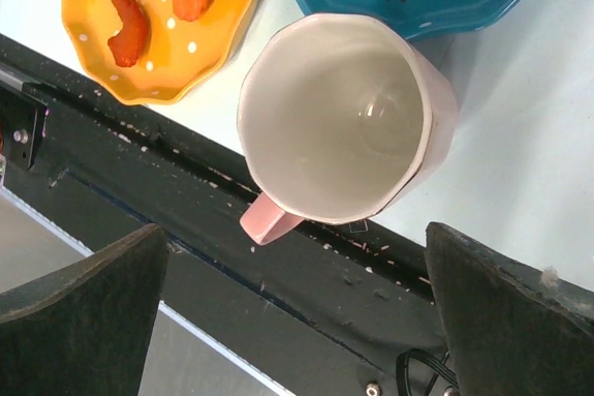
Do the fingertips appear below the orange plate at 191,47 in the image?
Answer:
Yes.
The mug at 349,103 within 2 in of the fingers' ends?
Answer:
no
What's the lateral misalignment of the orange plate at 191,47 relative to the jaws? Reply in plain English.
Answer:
To line the gripper up with the orange plate at 191,47, it needs to move 3.1 in left.
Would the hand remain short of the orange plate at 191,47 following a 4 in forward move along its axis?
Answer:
yes
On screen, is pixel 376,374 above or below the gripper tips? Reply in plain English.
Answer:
In the photo, pixel 376,374 is below the gripper tips.
